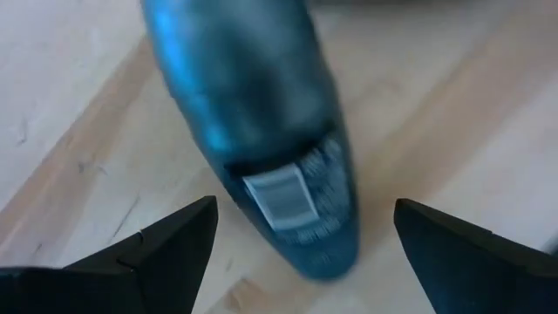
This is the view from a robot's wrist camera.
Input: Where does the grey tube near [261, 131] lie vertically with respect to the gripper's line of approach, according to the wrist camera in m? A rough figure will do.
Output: Up 0.04 m.
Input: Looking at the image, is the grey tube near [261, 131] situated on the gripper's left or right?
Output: Left.
